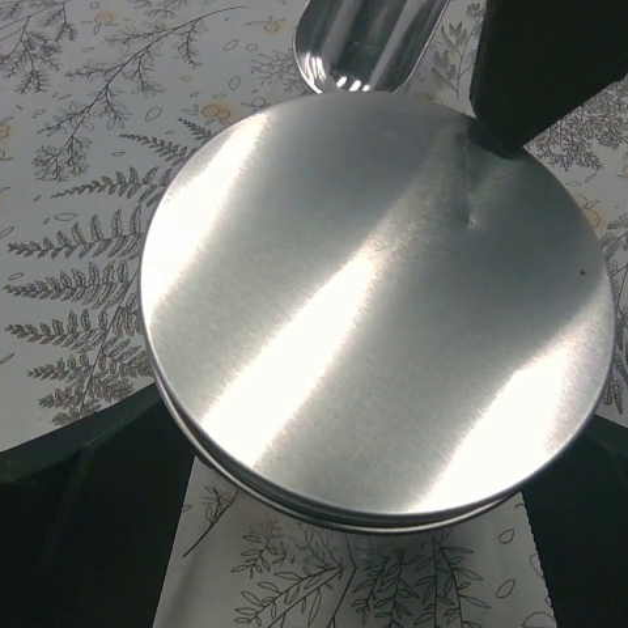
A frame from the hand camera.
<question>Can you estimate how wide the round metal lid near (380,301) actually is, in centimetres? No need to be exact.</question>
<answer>About 8 centimetres, judging by the image.</answer>
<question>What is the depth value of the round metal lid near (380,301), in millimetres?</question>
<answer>About 85 millimetres.</answer>
